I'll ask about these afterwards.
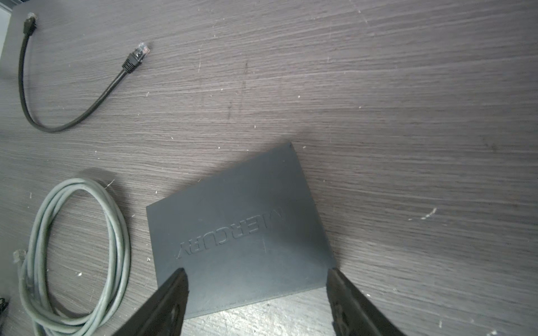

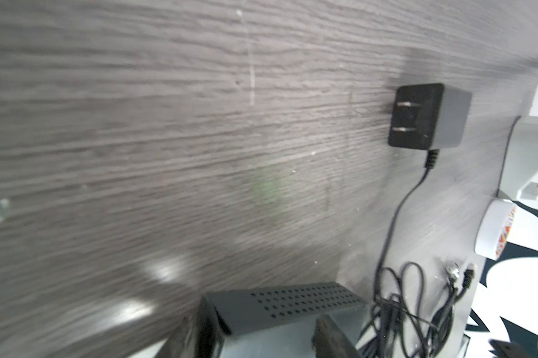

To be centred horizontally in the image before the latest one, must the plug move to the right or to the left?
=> right
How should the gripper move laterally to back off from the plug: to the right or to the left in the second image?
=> left
